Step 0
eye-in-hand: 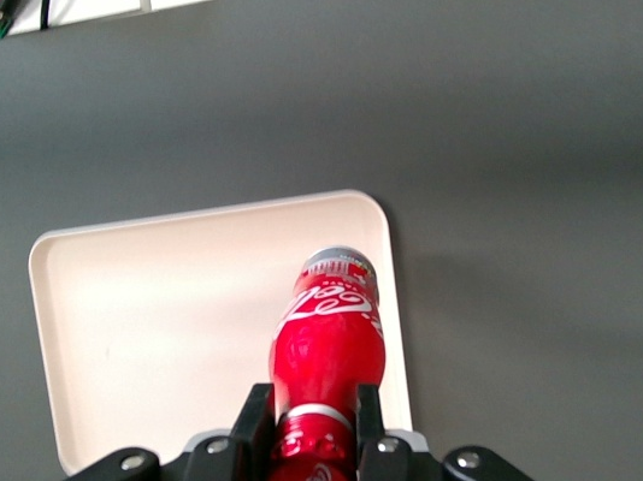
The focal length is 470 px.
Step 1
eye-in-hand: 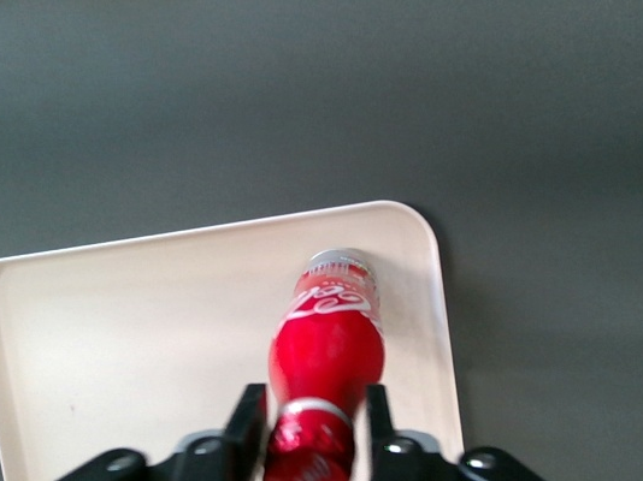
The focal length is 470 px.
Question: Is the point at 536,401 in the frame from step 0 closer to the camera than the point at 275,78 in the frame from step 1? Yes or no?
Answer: no

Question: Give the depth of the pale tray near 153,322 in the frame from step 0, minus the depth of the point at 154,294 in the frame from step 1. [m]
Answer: 0.109

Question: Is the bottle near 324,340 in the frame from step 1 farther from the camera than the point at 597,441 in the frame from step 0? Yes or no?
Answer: no

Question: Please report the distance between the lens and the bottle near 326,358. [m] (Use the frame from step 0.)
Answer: 0.157

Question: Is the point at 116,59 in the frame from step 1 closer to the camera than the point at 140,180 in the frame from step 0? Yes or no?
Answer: yes

